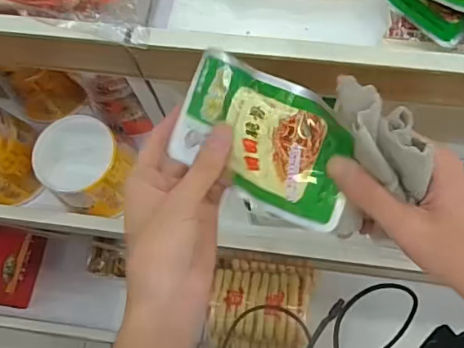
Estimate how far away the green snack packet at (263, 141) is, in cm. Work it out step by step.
Edge pixels: (171, 137), (351, 217)
True size ≈ 13.9 cm
Apparent size = sqrt((351 - 171)^2 + (217 - 137)^2) = 197 px
Focal length ≈ 500 px
Distance = focal length * true size / apparent size = 500 * 13.9 / 197 = 35.3 cm
